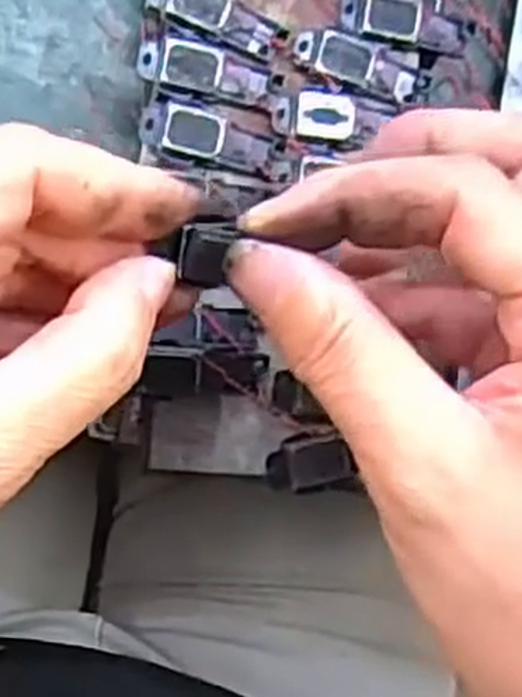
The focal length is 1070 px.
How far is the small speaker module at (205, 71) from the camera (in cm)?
29.4
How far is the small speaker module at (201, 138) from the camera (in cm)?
29.2
